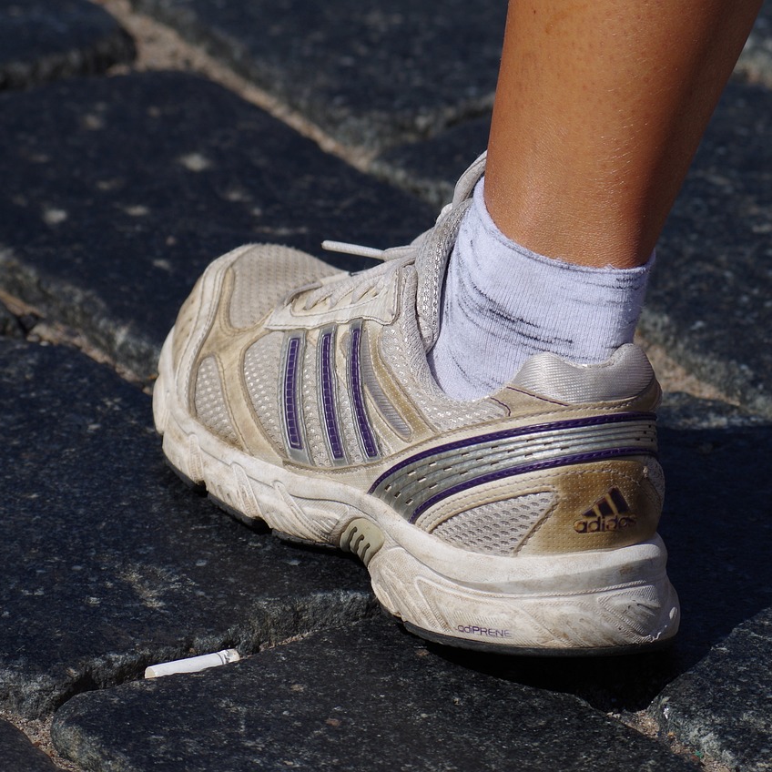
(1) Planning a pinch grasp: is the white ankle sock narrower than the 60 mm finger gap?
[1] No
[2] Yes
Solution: [1]
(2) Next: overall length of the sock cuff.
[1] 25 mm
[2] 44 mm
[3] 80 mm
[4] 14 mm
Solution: [3]
